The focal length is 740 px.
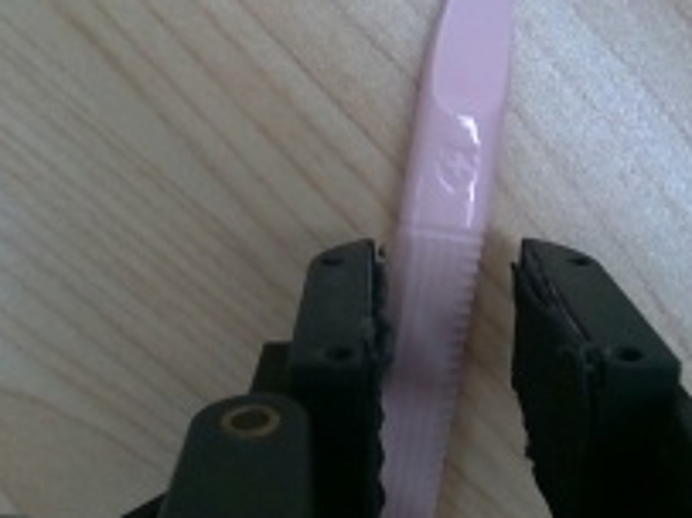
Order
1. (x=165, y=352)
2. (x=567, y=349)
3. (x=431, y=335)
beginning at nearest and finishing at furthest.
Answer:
(x=567, y=349), (x=431, y=335), (x=165, y=352)

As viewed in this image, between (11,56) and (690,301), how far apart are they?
110 millimetres

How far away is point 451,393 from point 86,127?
0.221 ft

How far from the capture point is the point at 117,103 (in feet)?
0.372

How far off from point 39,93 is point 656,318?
0.331 ft

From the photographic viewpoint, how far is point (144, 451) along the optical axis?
12.1 centimetres

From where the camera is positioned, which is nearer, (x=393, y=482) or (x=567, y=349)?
(x=567, y=349)

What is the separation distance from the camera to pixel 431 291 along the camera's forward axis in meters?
0.096

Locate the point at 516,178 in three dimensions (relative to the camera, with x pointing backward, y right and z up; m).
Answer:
(-0.112, 0.026, 0.012)

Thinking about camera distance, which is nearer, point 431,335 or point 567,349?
point 567,349

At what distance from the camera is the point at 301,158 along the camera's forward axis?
0.113 metres

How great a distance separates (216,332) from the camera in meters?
0.117

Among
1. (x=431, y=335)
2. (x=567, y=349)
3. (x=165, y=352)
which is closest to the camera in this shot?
(x=567, y=349)

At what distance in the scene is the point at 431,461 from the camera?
103 mm

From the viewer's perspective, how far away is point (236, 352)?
4.64 inches

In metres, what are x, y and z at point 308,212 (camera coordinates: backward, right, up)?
(-0.114, -0.006, 0.007)

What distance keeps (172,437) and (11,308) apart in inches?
1.28

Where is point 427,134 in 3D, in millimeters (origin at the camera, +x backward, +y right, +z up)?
(-109, 12, 18)

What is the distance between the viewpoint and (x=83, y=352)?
11.9cm

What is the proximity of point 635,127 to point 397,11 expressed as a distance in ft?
0.131

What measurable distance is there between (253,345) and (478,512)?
0.046 m

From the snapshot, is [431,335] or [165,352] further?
[165,352]

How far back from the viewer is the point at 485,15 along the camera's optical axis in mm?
108
